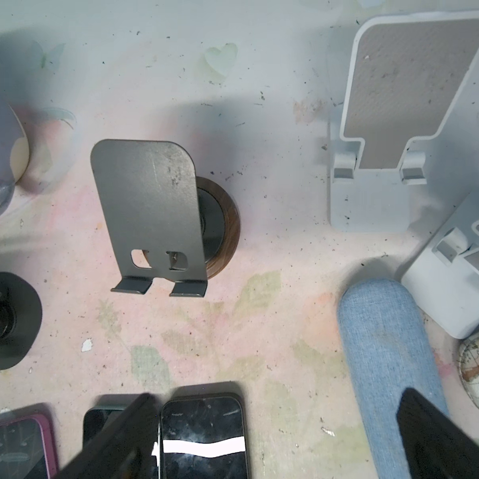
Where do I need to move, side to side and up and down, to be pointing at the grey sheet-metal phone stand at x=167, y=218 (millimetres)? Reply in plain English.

Slide 68 mm left and 24 mm up.

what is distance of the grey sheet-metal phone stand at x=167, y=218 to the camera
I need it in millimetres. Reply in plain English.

It's 180 mm away.

